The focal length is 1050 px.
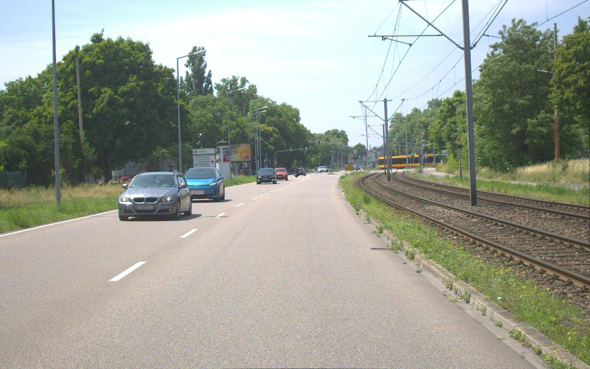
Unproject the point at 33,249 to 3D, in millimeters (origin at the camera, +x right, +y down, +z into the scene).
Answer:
(-4718, 1237, 19182)

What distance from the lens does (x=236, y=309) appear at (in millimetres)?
11059

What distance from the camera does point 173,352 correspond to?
8566 millimetres

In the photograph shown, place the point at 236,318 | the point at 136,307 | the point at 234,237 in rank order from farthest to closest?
the point at 234,237 > the point at 136,307 > the point at 236,318

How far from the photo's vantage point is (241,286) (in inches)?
521

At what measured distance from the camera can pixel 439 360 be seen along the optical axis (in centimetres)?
823

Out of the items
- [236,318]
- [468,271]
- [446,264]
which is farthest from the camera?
[446,264]

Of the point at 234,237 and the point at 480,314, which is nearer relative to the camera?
the point at 480,314

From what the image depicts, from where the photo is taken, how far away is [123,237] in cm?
2201

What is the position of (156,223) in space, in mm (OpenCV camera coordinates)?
(-3510, 1085, 26998)

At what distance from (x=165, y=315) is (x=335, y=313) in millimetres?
1744

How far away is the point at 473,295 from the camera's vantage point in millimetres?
12000

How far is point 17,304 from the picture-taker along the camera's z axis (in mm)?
11551

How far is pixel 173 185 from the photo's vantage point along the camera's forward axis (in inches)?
1238

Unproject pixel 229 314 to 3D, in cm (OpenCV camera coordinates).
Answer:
(-65, 134, 1067)

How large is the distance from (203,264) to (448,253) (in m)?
3.83

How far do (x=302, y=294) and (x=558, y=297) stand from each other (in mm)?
2962

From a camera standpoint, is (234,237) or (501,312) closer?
(501,312)

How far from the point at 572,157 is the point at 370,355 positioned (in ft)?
239

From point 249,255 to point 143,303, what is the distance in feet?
21.2

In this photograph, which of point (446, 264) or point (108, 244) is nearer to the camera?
point (446, 264)

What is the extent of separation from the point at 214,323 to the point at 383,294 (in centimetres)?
304

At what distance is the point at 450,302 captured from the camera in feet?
38.7
